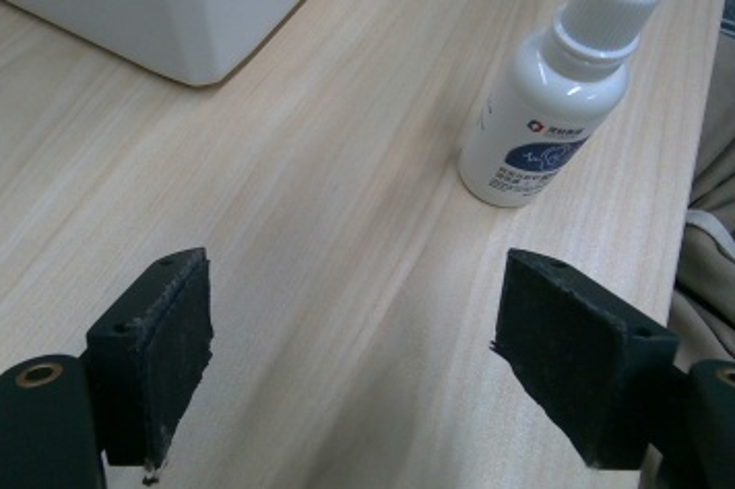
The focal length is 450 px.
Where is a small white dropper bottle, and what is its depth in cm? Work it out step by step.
Pixel: (539, 114)
Edge pixels: (515, 57), (598, 124)
Apparent size = √((598 − 515)² + (124 − 57)²) = 107 px
Physical size ≈ 2.8 cm
Distance from the camera = focal length × physical size / apparent size = 450 × 2.8 / 107 = 11.8 cm
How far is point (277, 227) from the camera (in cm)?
15.5
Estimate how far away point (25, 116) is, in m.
0.171
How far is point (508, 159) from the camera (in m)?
0.135
